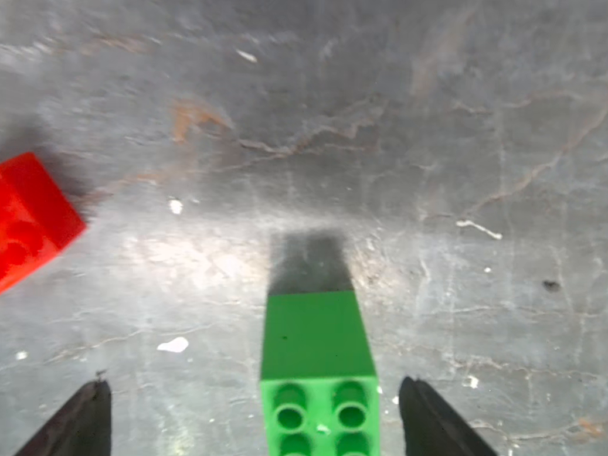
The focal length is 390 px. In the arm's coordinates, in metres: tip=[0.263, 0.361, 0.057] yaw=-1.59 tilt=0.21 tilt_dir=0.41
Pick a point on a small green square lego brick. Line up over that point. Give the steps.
Small green square lego brick: at (317, 365)
Spot straight below the gripper: (266, 341)
Offset right in the image ≈ 0.015 m
Offset up in the image ≈ -0.003 m
Image right, in the arm's axes = (cos(yaw), sin(yaw)) = (cos(-1.59), sin(-1.59)) = (-0.019, -1.000)
Image up, in the arm's axes = (-sin(yaw), cos(yaw)) = (1.000, -0.019)
Move = offset right × image right + offset up × image up = 0.015 × (-0.019, -1.000) + (-0.003) × (1.000, -0.019) = (-0.003, -0.015) m
New position = tip + move = (0.263, 0.361) + (-0.003, -0.015) = (0.260, 0.346) m
Length of the move = √((-0.003)² + (-0.015)²) = 0.015 m
Lined up before moving (within 0.02 m)? 0.015 < 0.02, so yes
